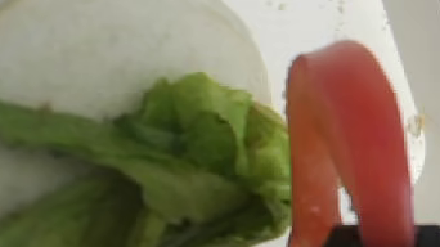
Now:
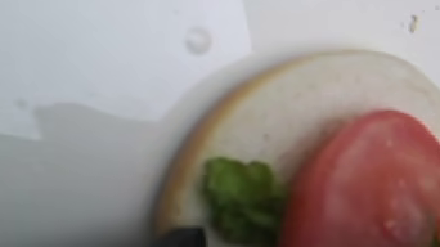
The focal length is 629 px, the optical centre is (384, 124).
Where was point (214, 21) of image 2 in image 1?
out of view
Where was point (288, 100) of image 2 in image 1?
[77, 2]
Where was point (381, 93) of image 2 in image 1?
[177, 12]
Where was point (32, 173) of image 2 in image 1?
out of view
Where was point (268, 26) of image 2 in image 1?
out of view
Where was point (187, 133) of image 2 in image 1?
out of view
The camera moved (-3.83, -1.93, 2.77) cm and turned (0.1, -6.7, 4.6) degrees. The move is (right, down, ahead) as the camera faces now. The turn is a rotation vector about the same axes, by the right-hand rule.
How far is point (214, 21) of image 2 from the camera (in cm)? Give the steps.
Match in image 1: out of view, so can't triangulate
Depth ≈ 13.6 cm
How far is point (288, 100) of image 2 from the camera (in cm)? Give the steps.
Match in image 1: (77, 2)
Lens distortion: small
With the camera's turn undone = (77, 2) rotated by (-0.1, 6.7, -4.6) degrees = (155, 30)
Parallax in x = 155 - 288 = -133 px
Pixels from centre = 155 - 384 = -229 px
Depth = (focal length × move right - pixels from centre × move ahead) / parallax = (629 × (-3.83) - (-229) × 2.77) / (-133) = (-2409.07 - (-634.33)) / (-133) = -1774.74 / (-133) = 13.3 cm
